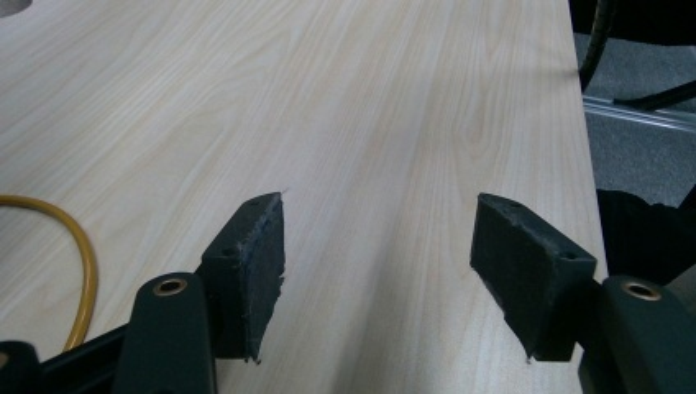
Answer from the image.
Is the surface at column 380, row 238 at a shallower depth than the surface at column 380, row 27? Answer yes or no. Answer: yes
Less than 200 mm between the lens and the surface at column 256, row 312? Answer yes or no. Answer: yes
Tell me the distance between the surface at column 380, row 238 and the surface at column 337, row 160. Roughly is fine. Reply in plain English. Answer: About 60 mm, straight-line.
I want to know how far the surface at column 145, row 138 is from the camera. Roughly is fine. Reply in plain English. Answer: 229 mm from the camera.
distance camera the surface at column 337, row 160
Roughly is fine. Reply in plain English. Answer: I'd say 217 mm.
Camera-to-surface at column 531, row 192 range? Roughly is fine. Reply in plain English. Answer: It's roughly 202 mm from the lens.
